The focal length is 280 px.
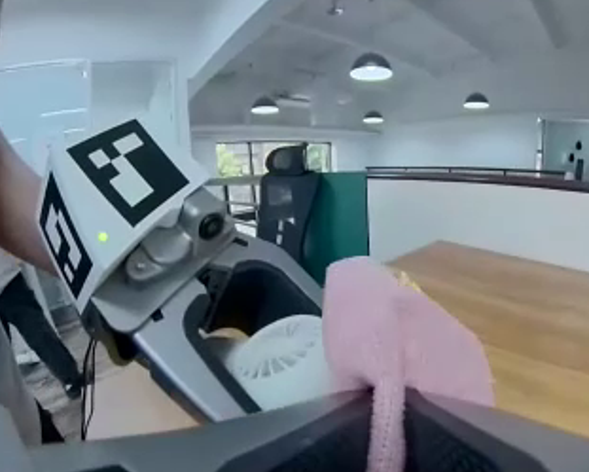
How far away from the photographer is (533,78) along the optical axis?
367.8cm

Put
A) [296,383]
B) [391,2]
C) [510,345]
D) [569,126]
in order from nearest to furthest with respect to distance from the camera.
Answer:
[296,383]
[510,345]
[391,2]
[569,126]

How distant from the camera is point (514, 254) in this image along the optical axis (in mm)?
686

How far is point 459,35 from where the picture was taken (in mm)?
3555

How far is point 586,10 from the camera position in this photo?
78.72 inches

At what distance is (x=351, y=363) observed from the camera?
107 mm

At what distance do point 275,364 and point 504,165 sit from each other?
617.6 centimetres

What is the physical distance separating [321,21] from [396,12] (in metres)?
1.100

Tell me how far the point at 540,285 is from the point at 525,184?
0.323 meters

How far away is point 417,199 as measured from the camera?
0.972m

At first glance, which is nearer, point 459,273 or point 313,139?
point 459,273

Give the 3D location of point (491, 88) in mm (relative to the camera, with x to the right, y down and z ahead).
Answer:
(3625, -3057, 4348)

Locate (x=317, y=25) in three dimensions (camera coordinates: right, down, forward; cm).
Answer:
(13.4, -310.6, 380.8)

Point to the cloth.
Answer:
[392,338]

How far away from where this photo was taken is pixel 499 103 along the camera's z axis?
4.308 m

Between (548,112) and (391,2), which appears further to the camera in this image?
(548,112)

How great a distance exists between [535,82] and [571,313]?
19.249ft

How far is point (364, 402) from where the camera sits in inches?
3.58
